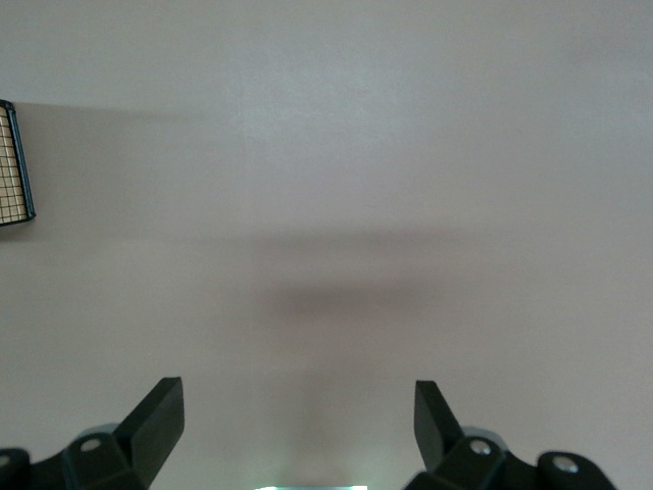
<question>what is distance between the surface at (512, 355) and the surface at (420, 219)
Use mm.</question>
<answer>about 256 mm</answer>
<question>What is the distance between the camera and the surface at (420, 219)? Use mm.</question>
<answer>about 549 mm</answer>
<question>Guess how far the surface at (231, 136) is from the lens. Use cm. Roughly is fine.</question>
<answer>about 52 cm</answer>
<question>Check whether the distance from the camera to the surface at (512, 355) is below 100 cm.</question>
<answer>yes</answer>
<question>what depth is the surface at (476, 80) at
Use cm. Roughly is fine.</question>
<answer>about 51 cm</answer>
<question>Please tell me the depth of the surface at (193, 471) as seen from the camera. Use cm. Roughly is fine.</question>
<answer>about 64 cm</answer>
